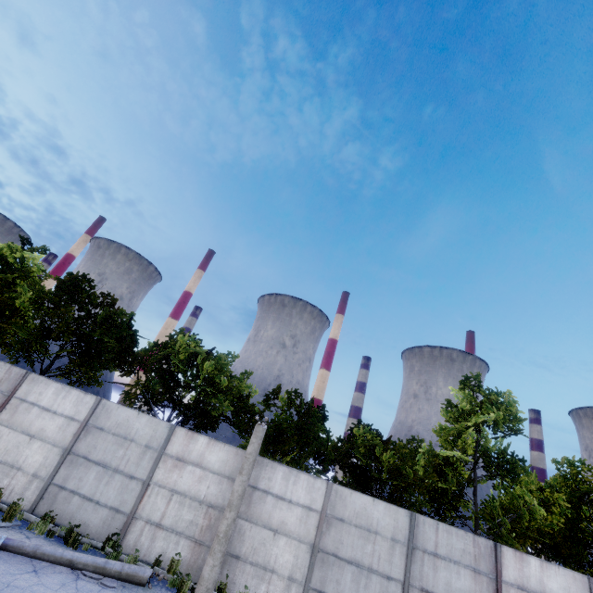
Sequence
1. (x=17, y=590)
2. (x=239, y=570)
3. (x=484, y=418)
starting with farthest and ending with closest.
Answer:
(x=484, y=418), (x=239, y=570), (x=17, y=590)

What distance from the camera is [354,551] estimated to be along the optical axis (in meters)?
9.38

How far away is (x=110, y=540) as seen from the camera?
8.87m

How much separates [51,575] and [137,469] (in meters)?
3.22

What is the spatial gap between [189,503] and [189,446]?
5.60 ft

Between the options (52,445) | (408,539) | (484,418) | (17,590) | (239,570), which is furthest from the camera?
(484,418)

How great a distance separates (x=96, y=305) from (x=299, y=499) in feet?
54.8

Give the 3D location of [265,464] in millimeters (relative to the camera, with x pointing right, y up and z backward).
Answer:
(-1084, -5871, -10352)

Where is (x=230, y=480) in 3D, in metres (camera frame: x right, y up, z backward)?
(-2.26, -6.26, -10.09)

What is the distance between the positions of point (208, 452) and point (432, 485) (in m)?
9.26

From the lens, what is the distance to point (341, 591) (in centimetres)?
893

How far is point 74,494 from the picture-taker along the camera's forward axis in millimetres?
9672

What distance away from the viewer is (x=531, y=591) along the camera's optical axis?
926 cm

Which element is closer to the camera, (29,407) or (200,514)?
(200,514)

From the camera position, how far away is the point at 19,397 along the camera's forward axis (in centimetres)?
1089

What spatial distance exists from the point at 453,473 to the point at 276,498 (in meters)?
7.94

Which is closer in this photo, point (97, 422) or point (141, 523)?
point (141, 523)

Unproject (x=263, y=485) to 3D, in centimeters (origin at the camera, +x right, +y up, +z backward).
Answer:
(-112, -643, -1006)

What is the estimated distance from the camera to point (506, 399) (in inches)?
531

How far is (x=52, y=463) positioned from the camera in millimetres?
10008

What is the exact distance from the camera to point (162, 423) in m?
10.8

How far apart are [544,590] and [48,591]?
13.7m

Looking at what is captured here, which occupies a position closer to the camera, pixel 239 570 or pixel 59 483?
pixel 239 570
